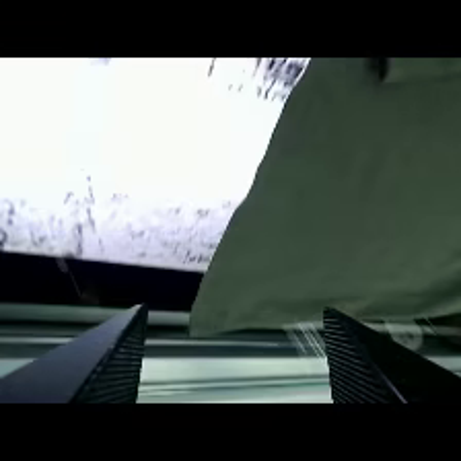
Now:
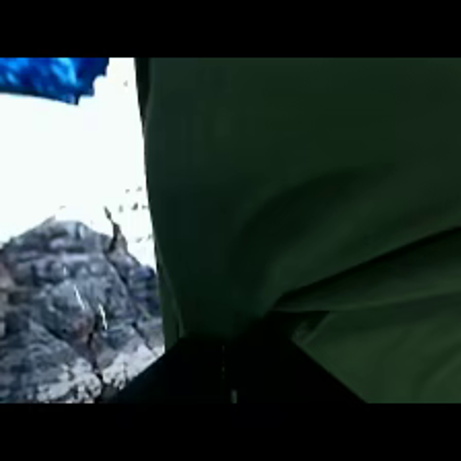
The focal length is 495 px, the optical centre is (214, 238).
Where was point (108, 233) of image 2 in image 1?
out of view
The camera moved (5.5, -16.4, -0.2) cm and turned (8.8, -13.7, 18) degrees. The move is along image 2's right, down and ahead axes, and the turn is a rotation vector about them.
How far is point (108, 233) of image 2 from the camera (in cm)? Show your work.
In image 1: out of view, so can't triangulate
Depth by eye ≈ 19.1 cm
